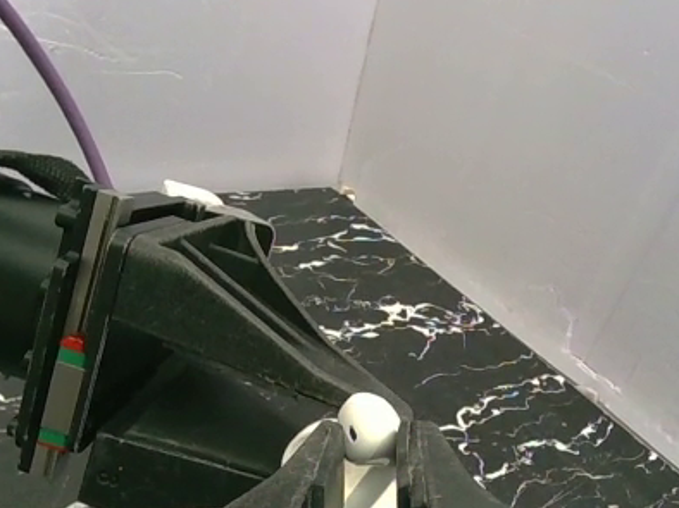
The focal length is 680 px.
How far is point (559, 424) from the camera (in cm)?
55.2
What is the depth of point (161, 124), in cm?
66.8
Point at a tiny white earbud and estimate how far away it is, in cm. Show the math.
Location: (367, 417)
Edge pixels: (364, 394), (376, 460)
Apparent span = sqrt((376 - 364)^2 + (460 - 394)^2) = 67 px
Actual span: about 1.5 cm
Depth = focal length * actual span / apparent span = 680 * 1.5 / 67 = 15.2 cm
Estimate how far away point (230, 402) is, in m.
0.205
